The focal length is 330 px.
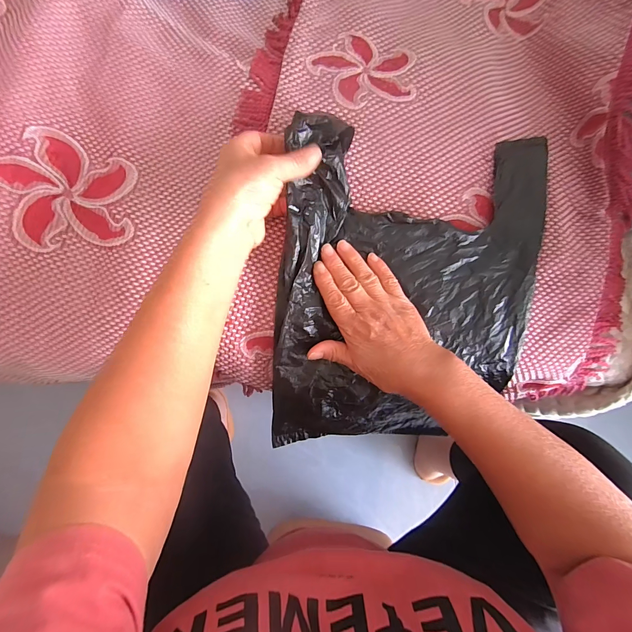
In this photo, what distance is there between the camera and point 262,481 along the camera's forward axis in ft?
2.41

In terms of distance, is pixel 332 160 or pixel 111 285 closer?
pixel 332 160

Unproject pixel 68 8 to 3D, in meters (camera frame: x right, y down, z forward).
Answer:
(-0.276, -0.342, 0.362)

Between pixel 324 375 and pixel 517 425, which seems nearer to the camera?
pixel 517 425

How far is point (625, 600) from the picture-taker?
8.25 inches

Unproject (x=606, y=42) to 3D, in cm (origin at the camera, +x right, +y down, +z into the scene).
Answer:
(32.5, -30.7, 36.4)

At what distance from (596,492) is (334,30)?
0.53 metres

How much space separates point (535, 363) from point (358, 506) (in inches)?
20.97

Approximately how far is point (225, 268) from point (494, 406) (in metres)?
0.26

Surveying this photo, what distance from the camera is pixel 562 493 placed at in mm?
256

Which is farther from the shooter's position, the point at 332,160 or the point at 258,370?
the point at 258,370

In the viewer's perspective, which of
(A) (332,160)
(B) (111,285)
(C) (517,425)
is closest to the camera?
(C) (517,425)

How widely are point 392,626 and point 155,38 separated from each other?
598mm

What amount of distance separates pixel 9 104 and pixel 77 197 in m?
0.12

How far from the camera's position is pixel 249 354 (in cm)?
35.1

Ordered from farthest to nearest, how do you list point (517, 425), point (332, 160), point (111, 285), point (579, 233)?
point (579, 233), point (111, 285), point (332, 160), point (517, 425)

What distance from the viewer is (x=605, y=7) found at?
37.6cm

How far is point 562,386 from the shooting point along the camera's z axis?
0.41 m

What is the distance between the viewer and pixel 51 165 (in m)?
0.34

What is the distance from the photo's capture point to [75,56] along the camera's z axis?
1.174 feet

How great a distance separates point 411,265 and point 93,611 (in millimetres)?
348

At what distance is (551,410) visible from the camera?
0.48 meters

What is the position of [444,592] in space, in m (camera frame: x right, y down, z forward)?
(0.101, 0.216, 0.254)
